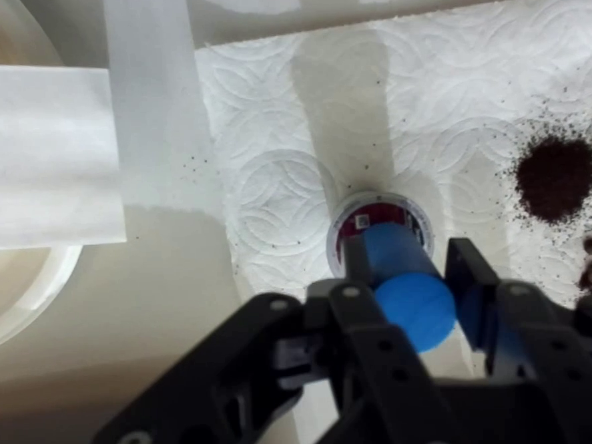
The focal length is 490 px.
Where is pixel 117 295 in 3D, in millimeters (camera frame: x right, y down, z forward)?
(-98, 41, 274)

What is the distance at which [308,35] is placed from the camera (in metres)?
0.241

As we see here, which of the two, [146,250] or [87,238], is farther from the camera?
[146,250]

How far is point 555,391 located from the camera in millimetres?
82

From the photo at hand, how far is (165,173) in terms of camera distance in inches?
10.20

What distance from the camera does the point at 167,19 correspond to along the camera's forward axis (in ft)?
0.795

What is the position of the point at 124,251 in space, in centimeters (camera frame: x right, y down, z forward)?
(-9.2, 1.6, 26.9)

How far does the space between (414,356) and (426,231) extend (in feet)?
0.439

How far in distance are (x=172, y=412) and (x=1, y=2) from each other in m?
0.220

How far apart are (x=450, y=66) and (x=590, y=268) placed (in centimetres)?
13.8

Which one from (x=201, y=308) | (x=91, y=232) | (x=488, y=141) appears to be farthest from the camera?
(x=201, y=308)

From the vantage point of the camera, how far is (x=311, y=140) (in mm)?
253

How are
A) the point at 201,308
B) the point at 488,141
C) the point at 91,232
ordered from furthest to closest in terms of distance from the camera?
the point at 201,308, the point at 488,141, the point at 91,232

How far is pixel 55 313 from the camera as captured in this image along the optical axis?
277 mm

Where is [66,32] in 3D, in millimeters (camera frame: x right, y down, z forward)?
(-112, -93, 244)

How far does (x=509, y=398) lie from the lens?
0.090 meters

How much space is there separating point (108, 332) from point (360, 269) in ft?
0.629

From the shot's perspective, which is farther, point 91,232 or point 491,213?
point 491,213

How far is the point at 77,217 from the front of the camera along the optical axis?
232mm

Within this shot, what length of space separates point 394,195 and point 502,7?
113 mm

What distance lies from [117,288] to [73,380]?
0.063 metres

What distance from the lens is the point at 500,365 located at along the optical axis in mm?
118

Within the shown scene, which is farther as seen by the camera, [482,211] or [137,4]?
[482,211]
